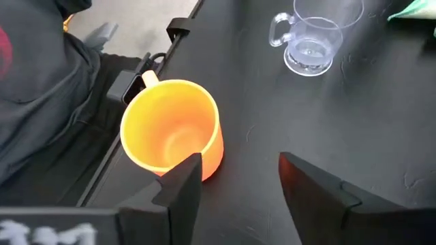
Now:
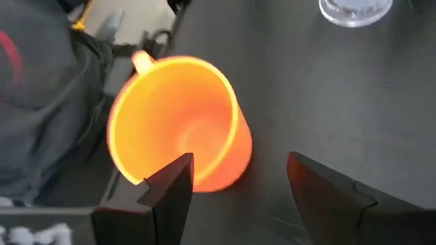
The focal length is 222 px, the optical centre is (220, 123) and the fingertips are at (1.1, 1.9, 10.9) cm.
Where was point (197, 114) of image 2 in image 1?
[185, 124]
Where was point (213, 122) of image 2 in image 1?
[195, 132]
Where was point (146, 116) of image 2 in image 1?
[147, 119]
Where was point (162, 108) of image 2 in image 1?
[159, 115]
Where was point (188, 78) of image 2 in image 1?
[184, 95]
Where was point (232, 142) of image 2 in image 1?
[208, 149]
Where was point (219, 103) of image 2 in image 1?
[203, 118]
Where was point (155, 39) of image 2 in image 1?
[154, 59]
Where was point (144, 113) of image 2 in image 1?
[146, 117]
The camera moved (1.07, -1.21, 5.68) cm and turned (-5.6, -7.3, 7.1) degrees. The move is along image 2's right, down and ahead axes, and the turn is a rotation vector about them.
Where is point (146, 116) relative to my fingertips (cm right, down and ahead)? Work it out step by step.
Same point in image 1: (147, 119)
Lens distortion: small
Without the rotation = (147, 119) rotated by (5.6, 7.3, -7.1) degrees = (176, 105)
Disparity in x = 176 - 146 = 30 px
Pixels from centre = 176 - 220 = -44 px
Depth = (focal length × move right - pixels from centre × move ahead) / disparity = (222 × 1.07 - (-44) × 5.68) / 30 = (237.54 - (-249.92)) / 30 = 487.46 / 30 = 16.2 cm
Right of the camera = (x - centre x) × depth / focal length = (146 - 220) × 16.2 / 222 = -5.4 cm
Down from the camera = (y - centre y) × depth / focal length = (116 - 123) × 16.2 / 222 = -0.5 cm
Offset = (right, down, depth) - fingertips = (-5.4, -0.5, 16.2) - (1.1, 1.9, 10.9) = (-6.5, -2.4, 5.3) cm
Between the fingers? no
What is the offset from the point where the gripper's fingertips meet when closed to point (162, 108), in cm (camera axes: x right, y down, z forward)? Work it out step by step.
Same point in image 1: (159, 115)
Lens distortion: small
Without the rotation = (159, 115) rotated by (5.6, 7.3, -7.1) degrees = (186, 99)
Disparity in x = 186 - 162 = 24 px
Pixels from centre = 186 - 220 = -34 px
Depth = (focal length × move right - pixels from centre × move ahead) / disparity = (222 × 1.07 - (-34) × 5.68) / 24 = (237.54 - (-193.12)) / 24 = 430.66 / 24 = 17.9 cm
Right of the camera = (x - centre x) × depth / focal length = (162 - 220) × 17.9 / 222 = -4.7 cm
Down from the camera = (y - centre y) × depth / focal length = (108 - 123) × 17.9 / 222 = -1.2 cm
Offset = (right, down, depth) - fingertips = (-4.7, -1.2, 17.9) - (1.1, 1.9, 10.9) = (-5.8, -3.1, 7.0) cm
Between the fingers? no
